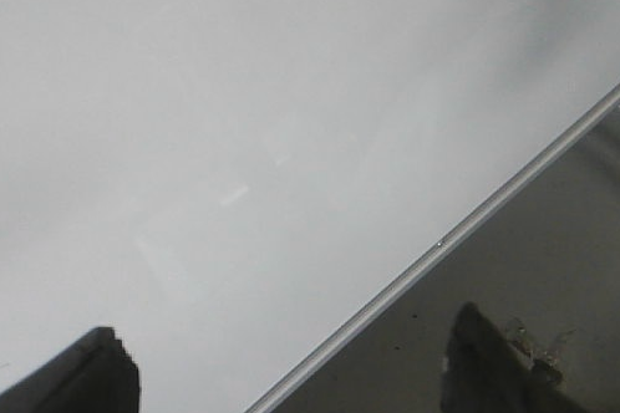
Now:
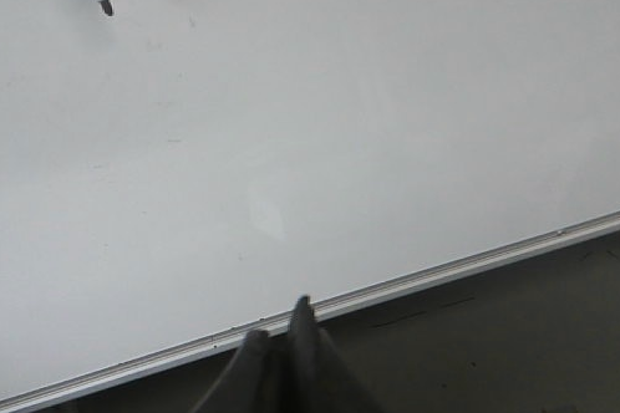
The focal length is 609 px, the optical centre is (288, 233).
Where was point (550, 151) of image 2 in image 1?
[399, 186]
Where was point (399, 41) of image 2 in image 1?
[201, 165]
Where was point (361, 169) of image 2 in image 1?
[222, 291]
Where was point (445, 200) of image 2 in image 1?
[318, 275]
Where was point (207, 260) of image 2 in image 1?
out of view
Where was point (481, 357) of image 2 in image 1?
[420, 307]
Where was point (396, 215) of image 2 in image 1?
[277, 310]
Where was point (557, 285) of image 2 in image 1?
hidden
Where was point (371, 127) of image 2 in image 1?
[213, 251]
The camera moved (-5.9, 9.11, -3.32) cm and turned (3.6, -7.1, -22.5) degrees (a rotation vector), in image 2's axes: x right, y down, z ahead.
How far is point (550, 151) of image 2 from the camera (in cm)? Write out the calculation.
In image 1: (399, 186)
Lens distortion: small
With the camera's turn undone = (399, 186) rotated by (-3.6, 7.1, 22.5) degrees = (480, 285)
Shift in y = 285 - 151 = 134 px
Pixels from centre = 285 - 233 = 52 px
Depth = (focal length * move down - pixels from centre * move ahead) / shift = (609 * 9.11 - 52 * (-3.32)) / 134 = (5547.99 - (-172.64)) / 134 = 5720.63 / 134 = 42.7 cm
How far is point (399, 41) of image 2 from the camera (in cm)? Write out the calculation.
In image 1: (201, 165)
Lens distortion: small
With the camera's turn undone = (201, 165) rotated by (-3.6, 7.1, 22.5) degrees = (300, 190)
Shift in y = 190 - 41 = 149 px
Pixels from centre = 190 - 233 = -43 px
Depth = (focal length * move down - pixels from centre * move ahead) / shift = (609 * 9.11 - (-43) * (-3.32)) / 149 = (5547.99 - 142.76) / 149 = 5405.23 / 149 = 36.3 cm
